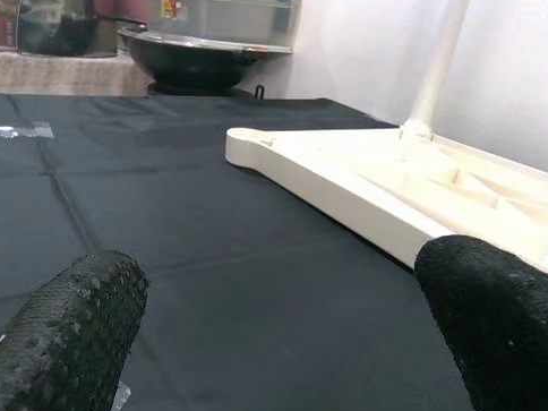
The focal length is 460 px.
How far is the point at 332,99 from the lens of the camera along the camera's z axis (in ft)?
3.331

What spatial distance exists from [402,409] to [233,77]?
945 millimetres

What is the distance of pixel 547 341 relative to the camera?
0.067 m

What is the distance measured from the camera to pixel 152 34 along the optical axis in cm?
105.0

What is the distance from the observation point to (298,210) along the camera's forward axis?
45.4 cm

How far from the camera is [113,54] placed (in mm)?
1265

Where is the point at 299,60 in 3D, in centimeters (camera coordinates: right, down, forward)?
(5.6, -33.3, 107.5)

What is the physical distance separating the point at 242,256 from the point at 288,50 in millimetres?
825

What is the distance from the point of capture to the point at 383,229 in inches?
15.39

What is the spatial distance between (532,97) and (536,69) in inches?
1.60

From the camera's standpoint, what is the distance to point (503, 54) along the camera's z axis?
747 mm

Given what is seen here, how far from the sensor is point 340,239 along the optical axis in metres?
0.410

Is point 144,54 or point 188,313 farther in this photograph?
point 144,54

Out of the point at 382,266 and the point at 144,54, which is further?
the point at 144,54

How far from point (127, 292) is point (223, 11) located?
38.32 inches

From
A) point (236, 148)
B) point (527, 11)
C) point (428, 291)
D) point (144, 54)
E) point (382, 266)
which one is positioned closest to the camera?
point (428, 291)

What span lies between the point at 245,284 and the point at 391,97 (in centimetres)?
68.4

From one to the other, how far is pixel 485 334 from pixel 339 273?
279 mm

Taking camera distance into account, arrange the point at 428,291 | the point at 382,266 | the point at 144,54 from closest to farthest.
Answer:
the point at 428,291
the point at 382,266
the point at 144,54

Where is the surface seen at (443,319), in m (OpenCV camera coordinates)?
(0.033, 0.023, 0.092)

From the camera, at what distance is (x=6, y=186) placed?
400 millimetres

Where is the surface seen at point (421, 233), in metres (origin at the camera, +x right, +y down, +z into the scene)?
(0.114, 0.022, 0.363)
